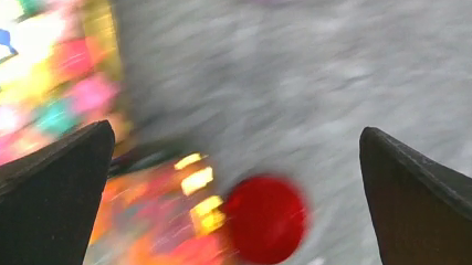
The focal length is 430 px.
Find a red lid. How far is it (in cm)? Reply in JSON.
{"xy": [266, 210], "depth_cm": 30.5}
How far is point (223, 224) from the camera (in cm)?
29.2
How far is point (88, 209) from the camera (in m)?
0.130
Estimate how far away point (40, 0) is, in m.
0.243
